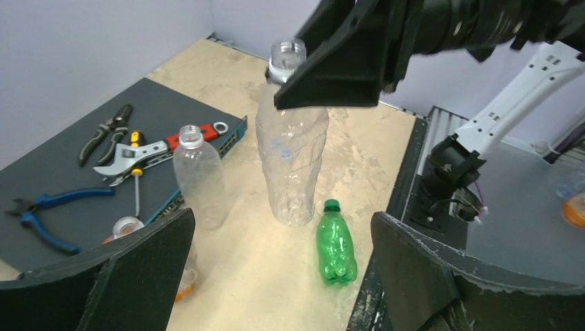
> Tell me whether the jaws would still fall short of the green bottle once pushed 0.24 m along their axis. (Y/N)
N.
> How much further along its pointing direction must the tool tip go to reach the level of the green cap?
0.25 m more.
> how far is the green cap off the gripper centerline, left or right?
Looks like 0.08 m right.
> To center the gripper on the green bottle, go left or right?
It's right for the green bottle.
